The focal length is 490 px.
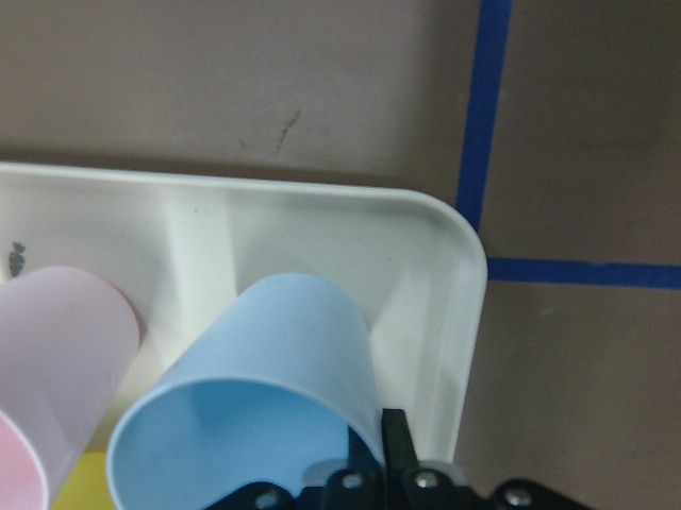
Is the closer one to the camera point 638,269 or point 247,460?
point 247,460

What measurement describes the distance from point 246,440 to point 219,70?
13.3cm

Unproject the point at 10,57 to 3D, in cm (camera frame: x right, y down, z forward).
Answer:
(-12.3, -7.2, 17.9)

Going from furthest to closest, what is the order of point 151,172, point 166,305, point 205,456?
point 166,305 > point 151,172 > point 205,456

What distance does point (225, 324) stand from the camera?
15.3 cm

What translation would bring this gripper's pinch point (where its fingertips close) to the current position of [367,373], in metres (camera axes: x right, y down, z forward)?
(-0.004, -0.020, 0.001)

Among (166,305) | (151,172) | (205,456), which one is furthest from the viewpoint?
(166,305)

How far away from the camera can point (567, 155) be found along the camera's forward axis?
177 millimetres

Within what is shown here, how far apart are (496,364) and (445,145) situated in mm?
99

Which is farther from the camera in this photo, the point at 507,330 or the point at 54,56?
the point at 507,330

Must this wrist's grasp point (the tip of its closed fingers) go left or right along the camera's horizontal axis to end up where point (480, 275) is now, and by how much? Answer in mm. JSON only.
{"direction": "right", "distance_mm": 39}

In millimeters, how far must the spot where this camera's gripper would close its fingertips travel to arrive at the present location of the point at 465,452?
94

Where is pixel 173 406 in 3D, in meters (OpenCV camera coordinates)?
(-0.055, 0.049, 0.159)

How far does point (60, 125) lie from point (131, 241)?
0.05m

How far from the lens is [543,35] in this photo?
163 millimetres

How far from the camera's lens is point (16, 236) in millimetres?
204

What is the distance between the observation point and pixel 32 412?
0.14 meters

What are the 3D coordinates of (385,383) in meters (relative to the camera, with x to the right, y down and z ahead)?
(0.018, 0.057, 0.218)

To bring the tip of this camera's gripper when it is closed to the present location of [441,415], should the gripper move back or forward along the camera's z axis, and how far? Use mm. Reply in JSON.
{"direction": "forward", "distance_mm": 57}

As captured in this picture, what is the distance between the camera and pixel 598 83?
16.7 centimetres

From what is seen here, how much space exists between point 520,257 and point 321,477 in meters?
0.11

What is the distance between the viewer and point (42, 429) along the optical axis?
0.14m

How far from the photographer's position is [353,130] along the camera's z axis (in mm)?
180

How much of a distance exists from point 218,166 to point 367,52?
0.228 ft

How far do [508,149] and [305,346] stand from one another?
4.03 inches

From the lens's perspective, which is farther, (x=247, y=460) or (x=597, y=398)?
(x=597, y=398)

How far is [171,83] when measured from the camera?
0.18 metres
